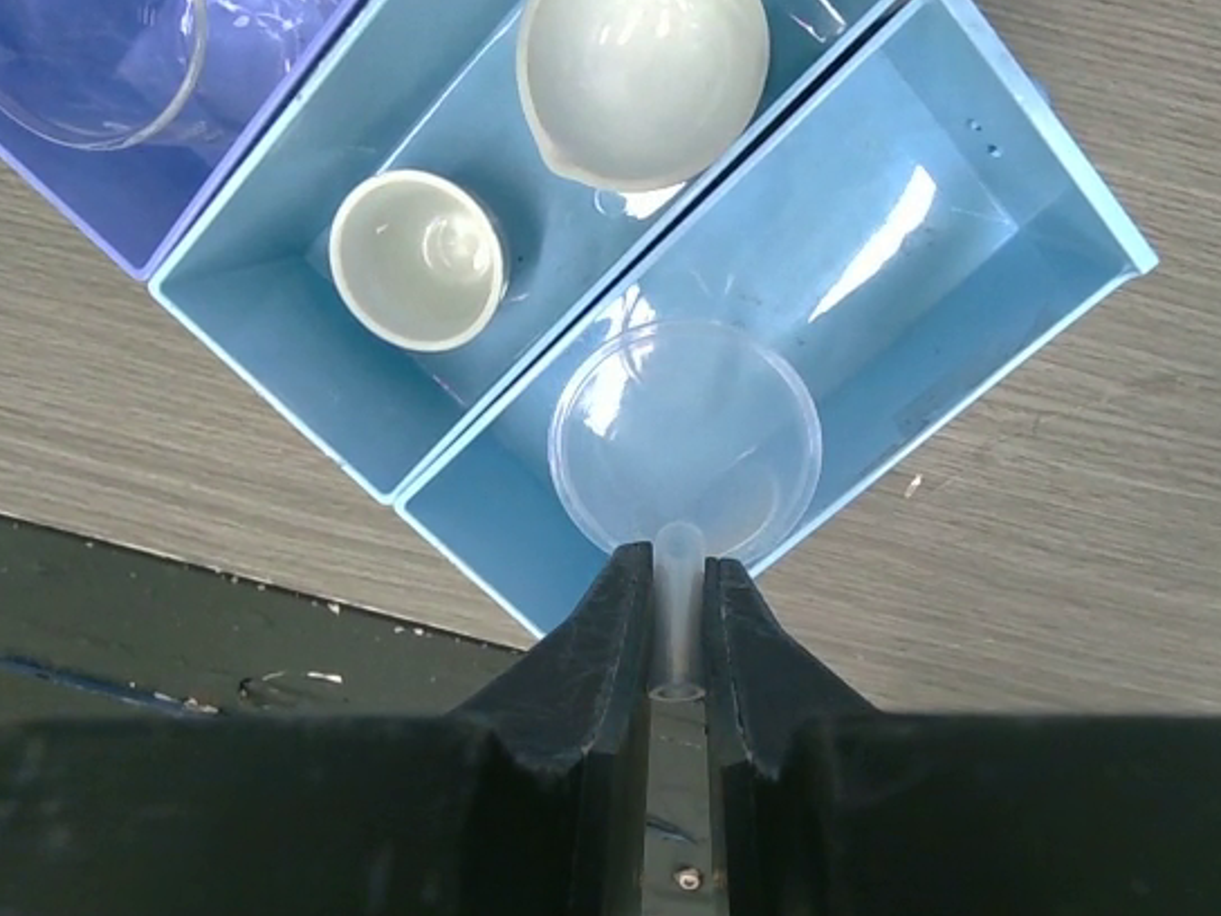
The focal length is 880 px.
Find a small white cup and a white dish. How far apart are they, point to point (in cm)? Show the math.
Small white cup: at (418, 261), depth: about 23.3 cm
White dish: at (643, 48), depth: about 21.8 cm
Difference across the image: about 7.8 cm
Depth difference = 23.3 - 21.8 = 1.5 cm
Total distance = sqrt(difference across the image^2 + depth difference^2) = sqrt(7.8^2 + 1.5^2) = 7.9 cm
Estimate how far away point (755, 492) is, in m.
0.18
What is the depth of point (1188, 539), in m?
0.28
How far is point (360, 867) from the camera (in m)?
0.03
